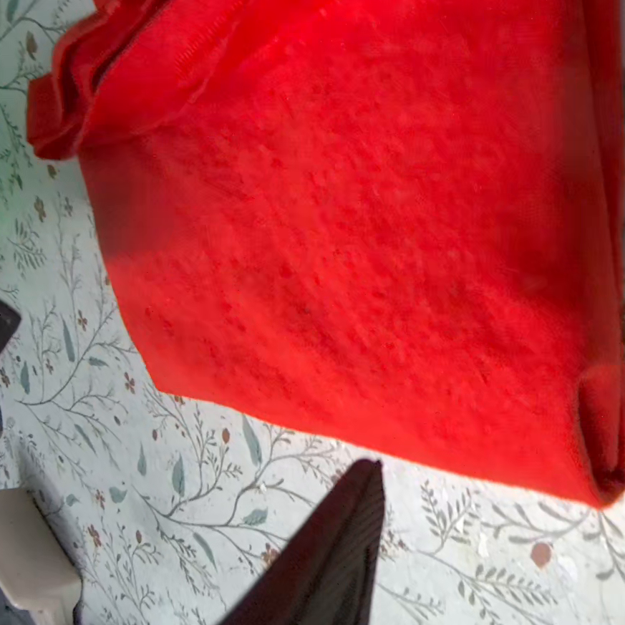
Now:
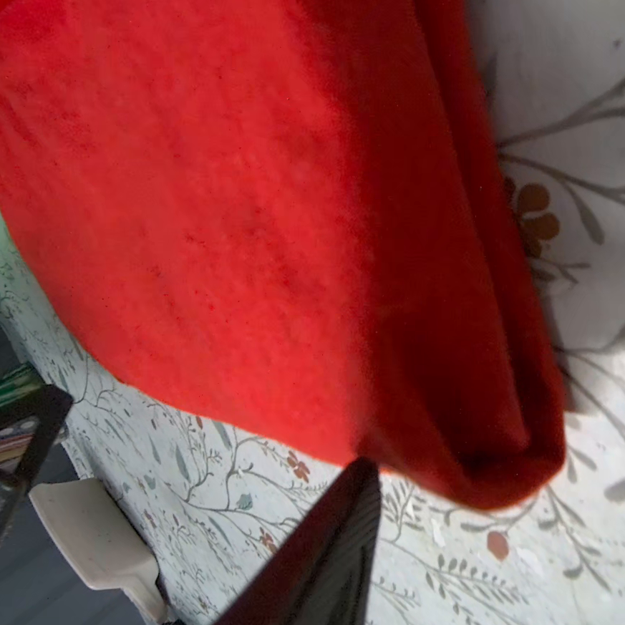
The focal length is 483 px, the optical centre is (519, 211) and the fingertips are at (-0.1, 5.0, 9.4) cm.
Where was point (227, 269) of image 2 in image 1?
[421, 324]
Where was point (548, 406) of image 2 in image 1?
[624, 444]
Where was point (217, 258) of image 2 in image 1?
[410, 314]
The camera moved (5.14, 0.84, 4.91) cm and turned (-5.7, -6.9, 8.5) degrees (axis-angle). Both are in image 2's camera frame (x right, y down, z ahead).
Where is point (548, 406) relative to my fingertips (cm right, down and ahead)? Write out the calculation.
In image 1: (624, 444)
Lens distortion: small
Without the rotation = (624, 444) rotated by (5.7, 6.9, -8.5) degrees = (711, 373)
Parallax in x = 711 - 548 = 163 px
Pixels from centre = 711 - 519 = 192 px
Depth = (focal length * move right - pixels from centre * move ahead) / parallax = (483 * 5.14 - 192 * 4.91) / 163 = (2482.62 - 942.72) / 163 = 1539.9 / 163 = 9.4 cm
Right of the camera: about 0.6 cm
Down from the camera: about 3.6 cm
From the fingertips = (right, down, depth) - fingertips = (0.6, 3.6, 9.4) - (-0.1, 5.0, 9.4) = (0.7, -1.4, 0.0) cm
Between the fingers? maybe
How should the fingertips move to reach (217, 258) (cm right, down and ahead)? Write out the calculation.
In image 1: (410, 314)
Lens distortion: small
Without the rotation = (410, 314) rotated by (5.7, 6.9, -8.5) degrees = (483, 274)
Parallax in x = 483 - 217 = 266 px
Pixels from centre = 483 - 519 = -36 px
Depth = (focal length * move right - pixels from centre * move ahead) / parallax = (483 * 5.14 - (-36) * 4.91) / 266 = (2482.62 - (-176.76)) / 266 = 2659.38 / 266 = 10.0 cm
Right of the camera = (x - centre x) * depth / focal length = (217 - 519) * 10.0 / 483 = -6.3 cm
Down from the camera = (y - centre y) * depth / focal length = (258 - 211) * 10.0 / 483 = 1.0 cm
From the fingertips = (right, down, depth) - fingertips = (-6.3, 1.0, 10.0) - (-0.1, 5.0, 9.4) = (-6.2, -4.0, 0.6) cm
Between the fingers? no
